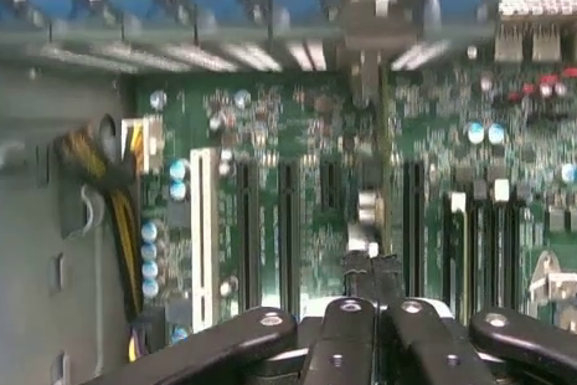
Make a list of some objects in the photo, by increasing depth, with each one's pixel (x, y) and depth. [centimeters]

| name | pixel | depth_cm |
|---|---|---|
| black yellow cable bundle | [86, 153] | 17.4 |
| black plastic part | [150, 324] | 22.8 |
| black plastic part | [413, 172] | 23.7 |
| black plastic part | [509, 214] | 23.8 |
| black plastic part | [330, 172] | 23.9 |
| black plastic part | [288, 172] | 23.9 |
| black plastic part | [250, 226] | 24.0 |
| black plastic part | [448, 251] | 24.1 |

